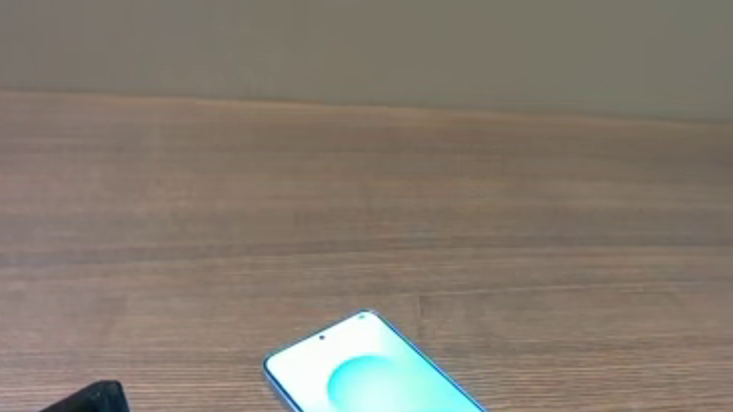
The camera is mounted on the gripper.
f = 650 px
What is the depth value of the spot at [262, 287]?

about 38.8 centimetres

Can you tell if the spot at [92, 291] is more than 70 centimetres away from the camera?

nope

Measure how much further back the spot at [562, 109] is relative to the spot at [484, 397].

about 31.3 centimetres

